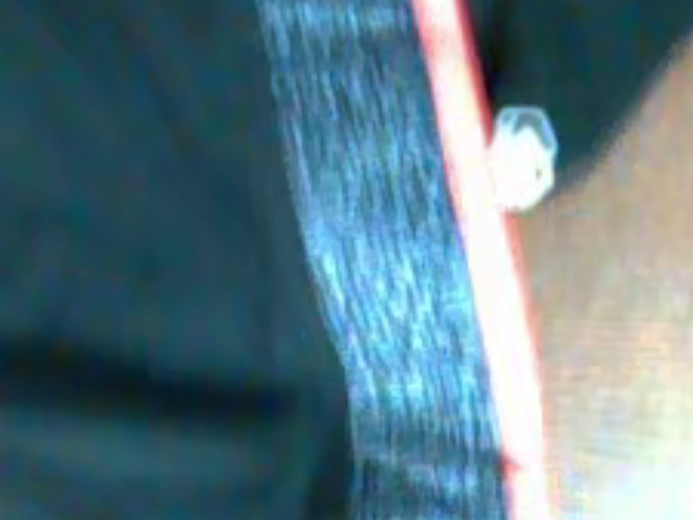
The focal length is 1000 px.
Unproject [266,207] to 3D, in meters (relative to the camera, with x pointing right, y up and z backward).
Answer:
(-0.021, 0.013, -0.250)

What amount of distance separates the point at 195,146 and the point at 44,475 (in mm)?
95

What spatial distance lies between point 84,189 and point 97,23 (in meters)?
0.044

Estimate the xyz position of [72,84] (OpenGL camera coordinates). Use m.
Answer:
(-0.073, 0.047, -0.257)

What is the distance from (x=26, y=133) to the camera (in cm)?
25.9

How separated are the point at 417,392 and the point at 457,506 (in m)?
0.027

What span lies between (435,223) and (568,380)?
5.0 centimetres

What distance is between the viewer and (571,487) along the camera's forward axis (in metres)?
0.257

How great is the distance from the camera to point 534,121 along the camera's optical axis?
0.243m

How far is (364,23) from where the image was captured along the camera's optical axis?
9.55 inches

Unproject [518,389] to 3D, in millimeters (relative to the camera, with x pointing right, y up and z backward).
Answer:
(37, -29, -238)

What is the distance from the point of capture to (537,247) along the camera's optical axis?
0.832 ft

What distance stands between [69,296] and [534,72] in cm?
12.8

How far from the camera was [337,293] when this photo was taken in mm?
246

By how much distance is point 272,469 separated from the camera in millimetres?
251

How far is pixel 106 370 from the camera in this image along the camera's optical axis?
0.257m

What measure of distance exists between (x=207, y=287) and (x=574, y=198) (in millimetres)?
91

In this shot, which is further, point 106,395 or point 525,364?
point 106,395

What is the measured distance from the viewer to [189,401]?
25.4 cm
